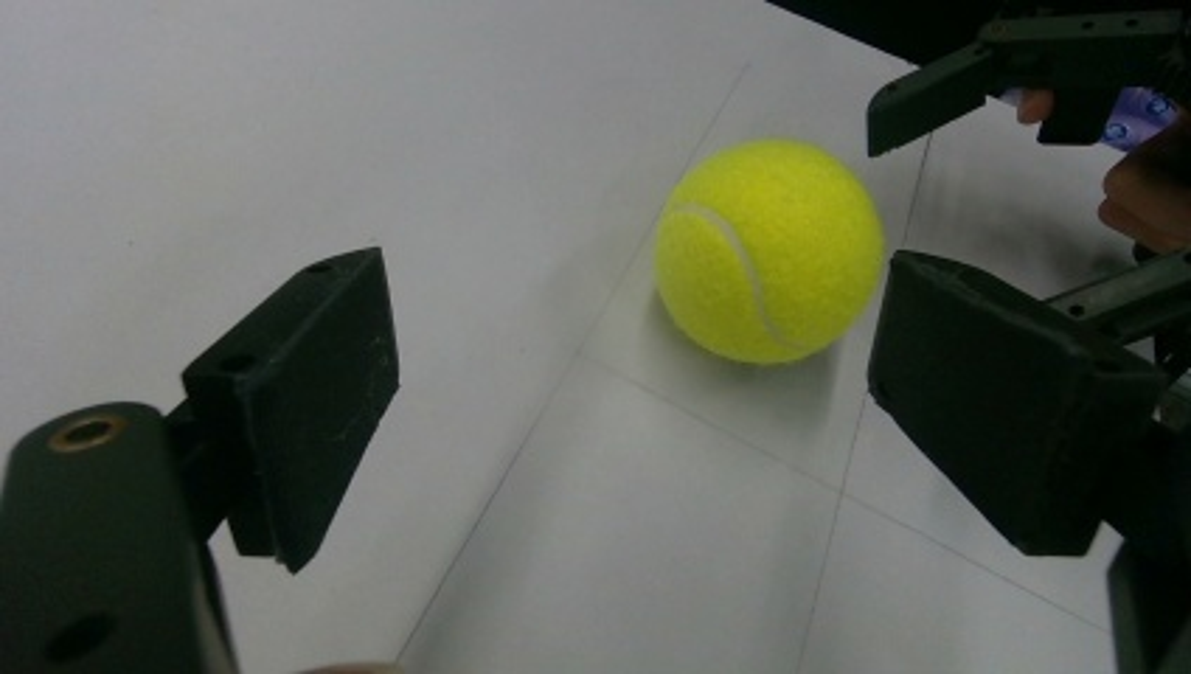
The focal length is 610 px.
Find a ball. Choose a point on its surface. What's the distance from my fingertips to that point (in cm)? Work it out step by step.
Where the fingertips would meet: pixel (622, 310), depth ≈ 10.8 cm
Ball: pixel (771, 251), depth ≈ 15.5 cm
Forward = object depth − fingertip depth = 15.5 − 10.8 = 4.7 cm
Right of the fingertips ≈ 4.0 cm
Down from the fingertips ≈ -1.7 cm
Total distance = √(forward² + right² + down²) = √(4.7² + 4.0² + (-1.7)²) = 6.4 cm
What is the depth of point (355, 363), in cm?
8.9
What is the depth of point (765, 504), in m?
0.181
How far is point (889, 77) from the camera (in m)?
0.313
